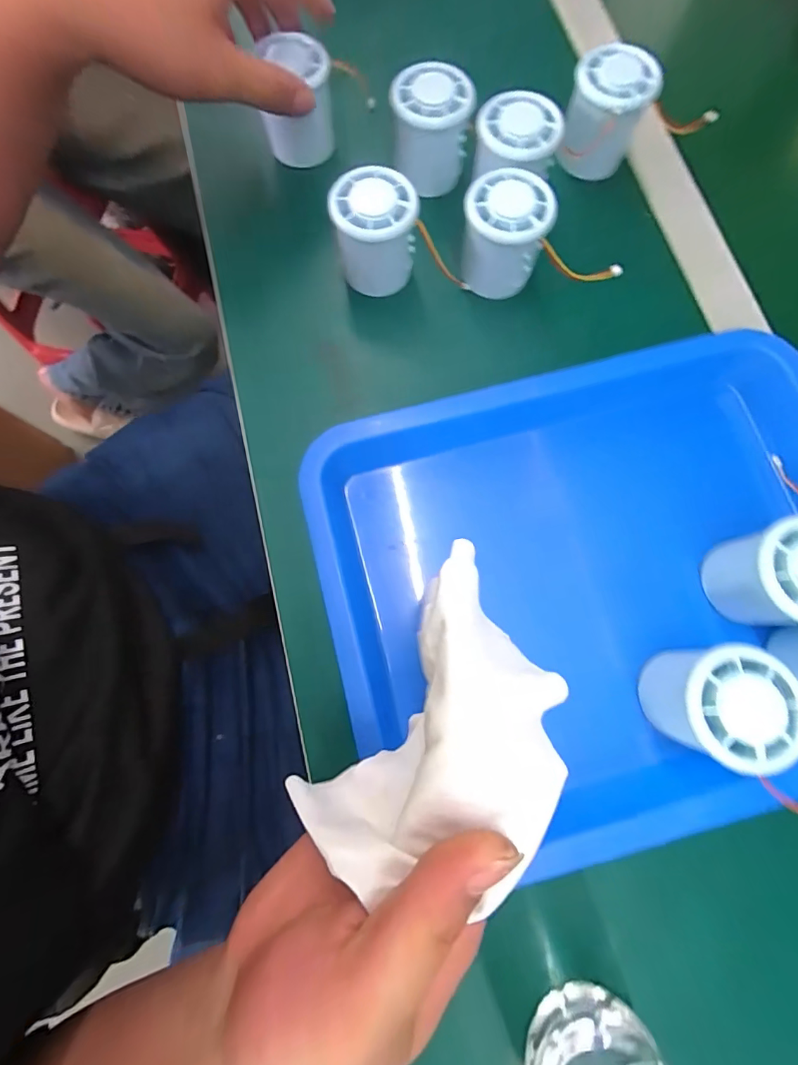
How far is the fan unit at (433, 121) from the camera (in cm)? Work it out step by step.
Opposite edges: (432, 61), (432, 198)
Physical size ~ 10.5 cm
Size in the image = 198 - 61 = 137 px
Focal length ~ 440 px
Distance from the camera = focal length * physical size / size in the image = 440 * 10.5 / 137 = 33.7 cm
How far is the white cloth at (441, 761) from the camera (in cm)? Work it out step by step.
Opposite edges: (456, 541), (475, 923)
Physical size ~ 14.7 cm
Size in the image = sqrt((475 - 456)**2 + (923 - 541)**2) = 382 px
Distance from the camera = focal length * physical size / size in the image = 440 * 14.7 / 382 = 16.9 cm
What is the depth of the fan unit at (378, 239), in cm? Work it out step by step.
Opposite edges: (372, 165), (372, 297)
Physical size ~ 9.4 cm
Size in the image = 297 - 165 = 132 px
Distance from the camera = focal length * physical size / size in the image = 440 * 9.4 / 132 = 31.3 cm
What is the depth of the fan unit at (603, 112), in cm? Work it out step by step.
Opposite edges: (637, 46), (566, 172)
Physical size ~ 11.0 cm
Size in the image = sqrt((637 - 566)**2 + (172 - 46)**2) = 145 px
Distance from the camera = focal length * physical size / size in the image = 440 * 11.0 / 145 = 33.4 cm
